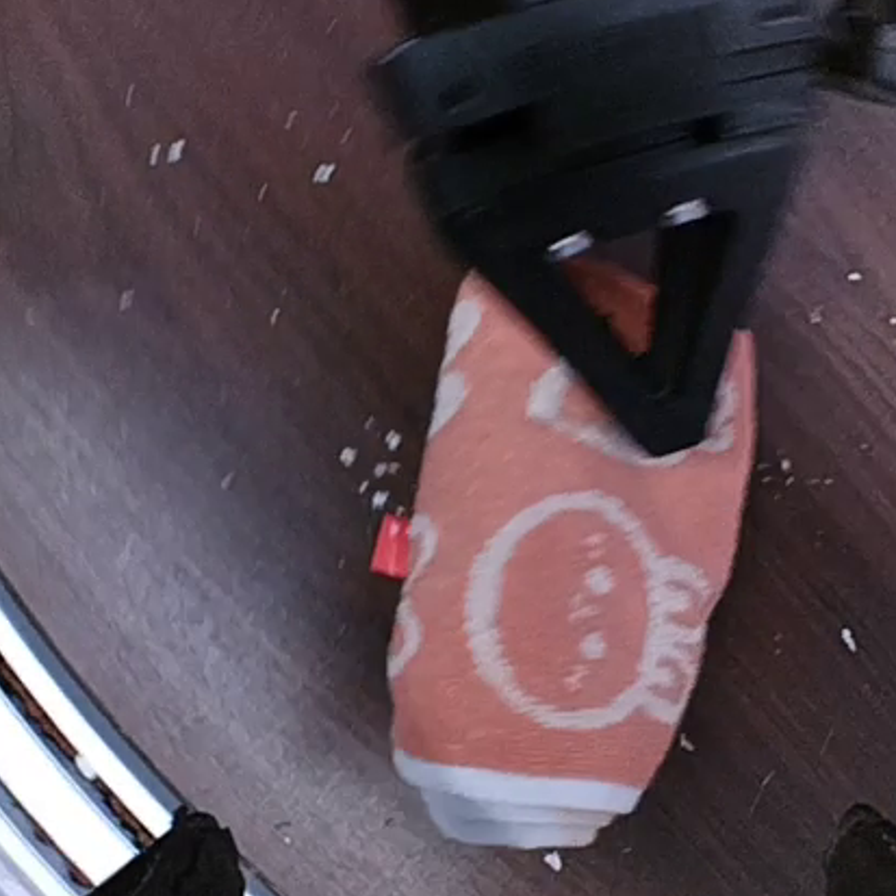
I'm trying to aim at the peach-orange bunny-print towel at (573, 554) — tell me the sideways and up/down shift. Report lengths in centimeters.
1.0 cm to the right, 1.0 cm up
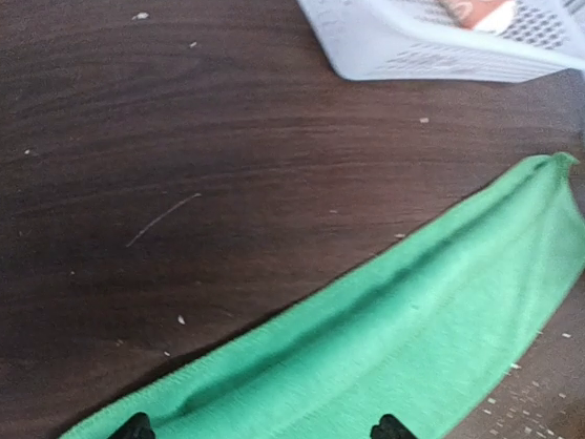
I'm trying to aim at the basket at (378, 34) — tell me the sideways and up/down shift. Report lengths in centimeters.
7.0 cm to the right, 13.4 cm up
